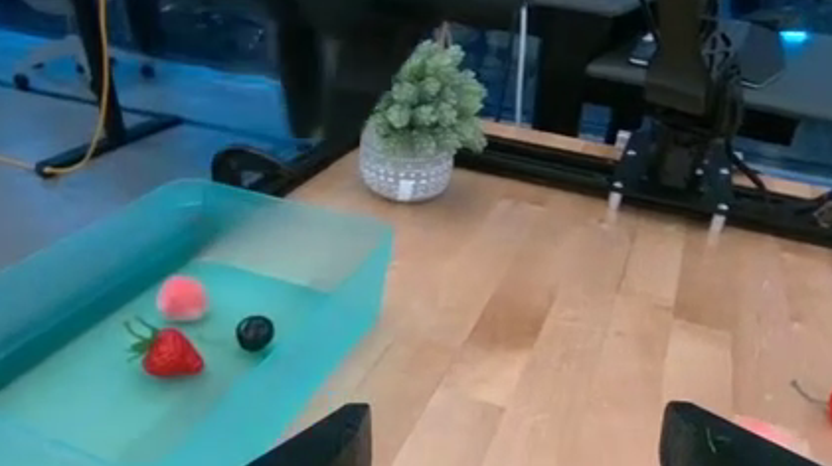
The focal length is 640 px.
The strawberry at pixel (x=166, y=350) gets reached by a sideways scan starting at the image centre if the scan goes which way, right or left? Return JSON. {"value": "left"}
If the dark berry were knocked straight sideways toward the farther of the photo's left and right edges, which edge would it head for, left or right? Return JSON. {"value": "right"}
Of two statements, 'the dark berry is left of the centre' and 'the dark berry is right of the centre', which is true, the second or the first? Return JSON. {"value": "the first"}
If one sentence says the strawberry at pixel (x=166, y=350) is not left of centre and another says the strawberry at pixel (x=166, y=350) is not right of centre, which sentence is wrong, the second or the first? Return JSON. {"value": "the first"}
